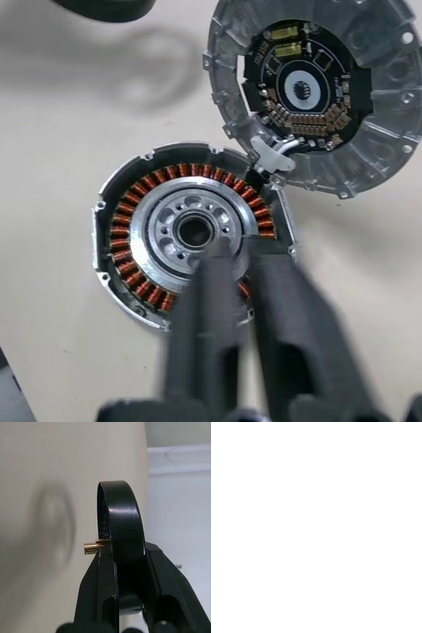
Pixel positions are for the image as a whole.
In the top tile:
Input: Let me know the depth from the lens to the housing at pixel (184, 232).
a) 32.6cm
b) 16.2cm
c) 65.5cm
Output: b
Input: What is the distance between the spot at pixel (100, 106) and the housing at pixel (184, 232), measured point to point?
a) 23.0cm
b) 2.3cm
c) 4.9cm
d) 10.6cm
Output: d
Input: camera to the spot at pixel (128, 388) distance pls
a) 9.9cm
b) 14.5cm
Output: b
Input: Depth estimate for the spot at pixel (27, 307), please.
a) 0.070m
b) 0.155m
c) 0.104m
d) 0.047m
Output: b
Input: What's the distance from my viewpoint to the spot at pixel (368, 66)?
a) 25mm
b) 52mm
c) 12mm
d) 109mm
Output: d
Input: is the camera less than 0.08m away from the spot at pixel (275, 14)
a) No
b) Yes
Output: a
